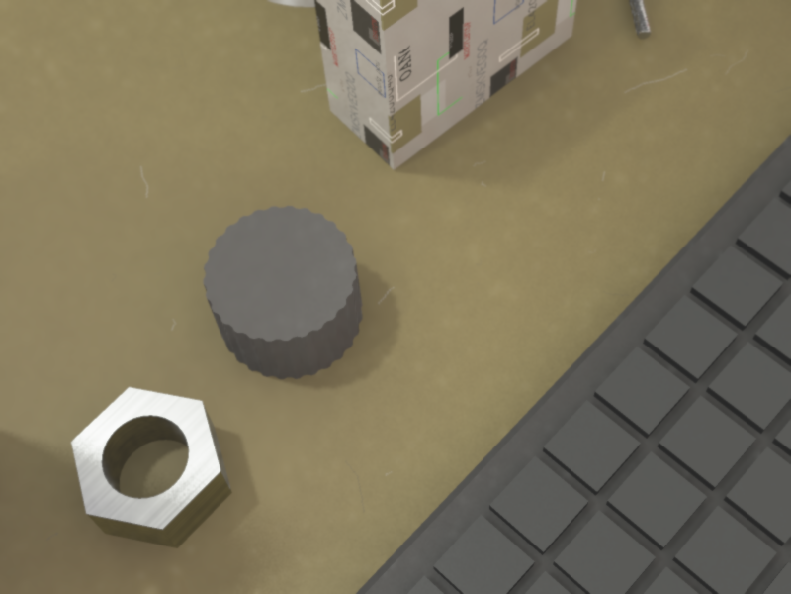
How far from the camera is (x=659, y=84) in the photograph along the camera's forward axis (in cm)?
34.1

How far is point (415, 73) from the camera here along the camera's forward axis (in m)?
0.301

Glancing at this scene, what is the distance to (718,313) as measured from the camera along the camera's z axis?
0.955 feet

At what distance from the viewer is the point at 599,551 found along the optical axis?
0.859 ft

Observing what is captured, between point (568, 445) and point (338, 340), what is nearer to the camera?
point (568, 445)

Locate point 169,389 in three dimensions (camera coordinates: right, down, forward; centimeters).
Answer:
(-5.8, 2.4, 30.3)

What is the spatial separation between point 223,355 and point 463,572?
0.088 meters

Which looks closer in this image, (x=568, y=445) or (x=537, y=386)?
(x=568, y=445)

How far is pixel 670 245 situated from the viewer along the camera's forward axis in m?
0.316

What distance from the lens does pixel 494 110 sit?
339mm

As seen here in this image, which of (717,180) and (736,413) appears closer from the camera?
(736,413)

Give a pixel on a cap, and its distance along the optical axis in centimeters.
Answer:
[284, 291], 28.8 centimeters

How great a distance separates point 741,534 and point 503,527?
53 mm

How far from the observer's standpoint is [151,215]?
1.073 feet

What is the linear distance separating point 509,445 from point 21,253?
146 millimetres

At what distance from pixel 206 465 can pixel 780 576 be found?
5.20 inches

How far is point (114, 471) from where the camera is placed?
0.942 ft

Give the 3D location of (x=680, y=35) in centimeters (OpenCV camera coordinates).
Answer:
(8.5, -7.8, 34.9)
